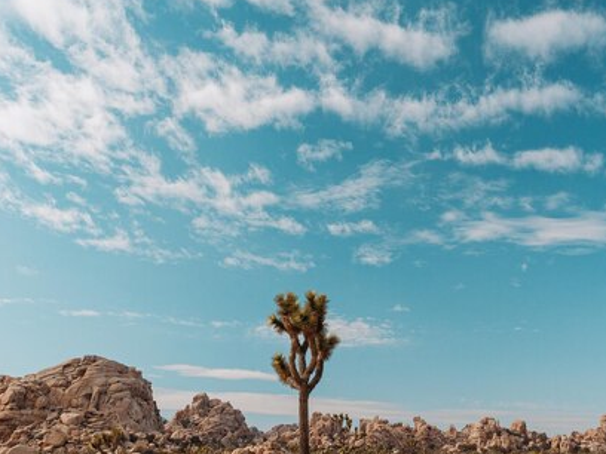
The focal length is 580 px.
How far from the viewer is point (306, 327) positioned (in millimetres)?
27758

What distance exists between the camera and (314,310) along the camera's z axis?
2811 cm

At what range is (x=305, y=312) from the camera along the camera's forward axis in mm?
27833

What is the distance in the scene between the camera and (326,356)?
28146mm
